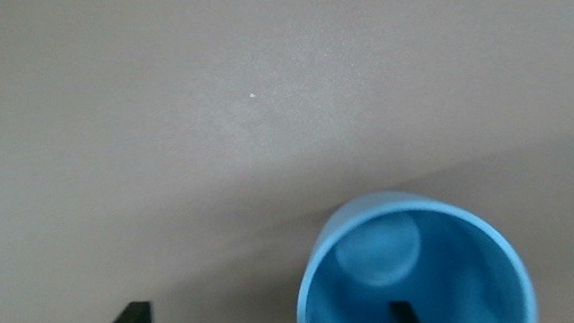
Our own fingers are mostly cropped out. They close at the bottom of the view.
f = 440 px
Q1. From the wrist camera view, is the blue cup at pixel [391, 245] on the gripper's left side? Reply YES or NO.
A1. NO

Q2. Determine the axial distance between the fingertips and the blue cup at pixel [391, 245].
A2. Around 4 in forward.

